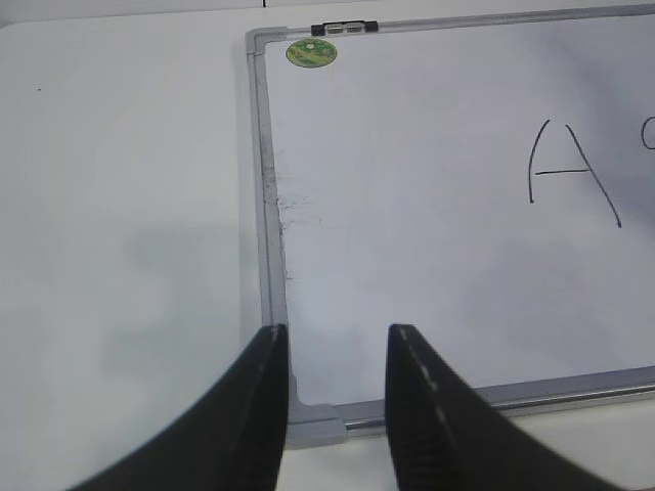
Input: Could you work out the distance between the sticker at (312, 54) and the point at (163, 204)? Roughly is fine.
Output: 22 centimetres
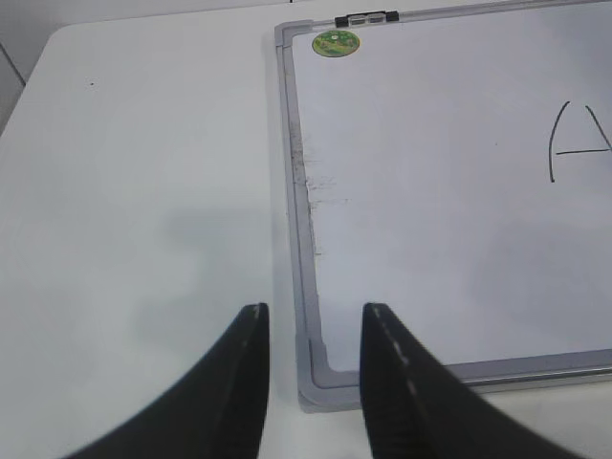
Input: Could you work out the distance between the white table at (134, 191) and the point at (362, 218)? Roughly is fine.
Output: 20 centimetres
